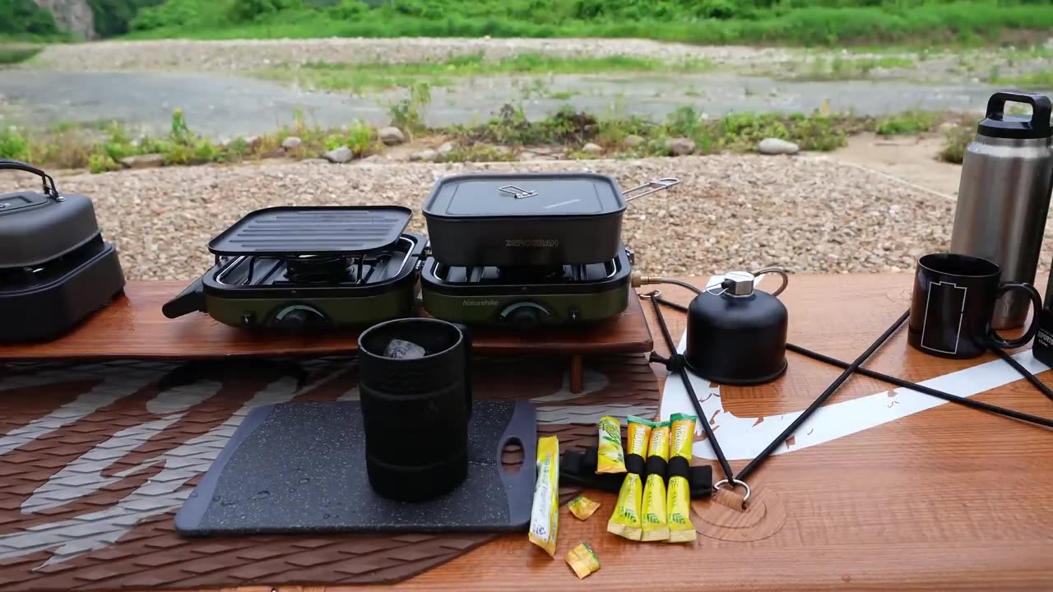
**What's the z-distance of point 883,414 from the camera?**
Approx. 950 mm

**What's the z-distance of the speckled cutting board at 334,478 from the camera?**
Approx. 856 mm

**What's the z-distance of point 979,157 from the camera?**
Approx. 1033 mm

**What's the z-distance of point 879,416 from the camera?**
Approx. 947 mm

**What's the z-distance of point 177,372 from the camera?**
Approx. 1043 mm

